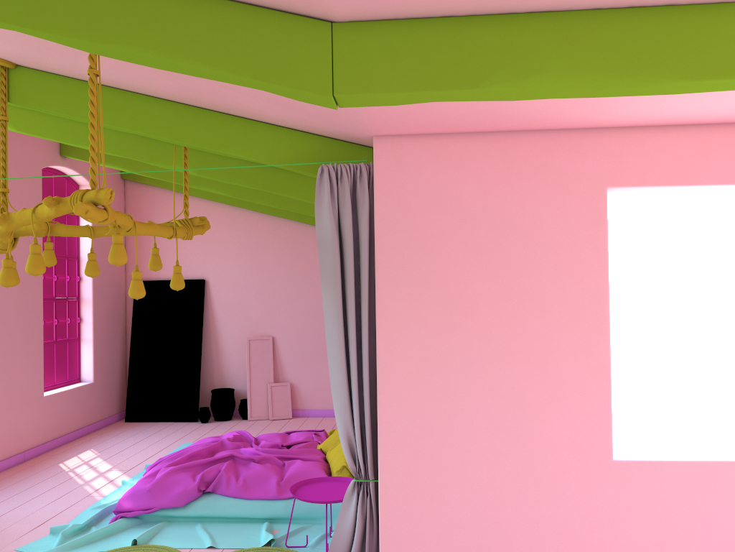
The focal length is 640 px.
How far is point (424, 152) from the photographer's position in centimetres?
395

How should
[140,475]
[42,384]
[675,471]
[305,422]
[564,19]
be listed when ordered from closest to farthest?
[564,19] < [675,471] < [140,475] < [42,384] < [305,422]

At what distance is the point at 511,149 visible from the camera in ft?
12.8

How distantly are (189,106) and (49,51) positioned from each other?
91 centimetres

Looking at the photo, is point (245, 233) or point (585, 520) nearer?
point (585, 520)

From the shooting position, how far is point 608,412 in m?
3.83

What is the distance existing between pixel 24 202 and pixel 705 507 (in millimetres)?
7678

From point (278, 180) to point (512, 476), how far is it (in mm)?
3796

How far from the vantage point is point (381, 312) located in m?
3.95

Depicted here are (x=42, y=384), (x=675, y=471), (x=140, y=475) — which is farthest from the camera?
(x=42, y=384)

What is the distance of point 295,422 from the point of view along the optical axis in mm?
9618

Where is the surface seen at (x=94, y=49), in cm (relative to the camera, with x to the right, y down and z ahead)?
(-104, -89, 243)

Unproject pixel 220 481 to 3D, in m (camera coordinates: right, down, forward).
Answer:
(-1.29, 1.75, 5.61)

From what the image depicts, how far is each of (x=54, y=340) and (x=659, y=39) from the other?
8508mm

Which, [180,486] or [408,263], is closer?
[408,263]

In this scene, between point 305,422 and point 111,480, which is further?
point 305,422

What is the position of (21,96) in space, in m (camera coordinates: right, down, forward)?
(-2.45, -1.32, 4.51)

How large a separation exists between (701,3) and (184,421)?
909 cm

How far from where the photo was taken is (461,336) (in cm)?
391

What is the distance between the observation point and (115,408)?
9910 mm

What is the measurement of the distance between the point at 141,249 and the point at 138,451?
3632mm

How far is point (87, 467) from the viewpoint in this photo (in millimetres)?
7292

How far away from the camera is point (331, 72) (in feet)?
7.50
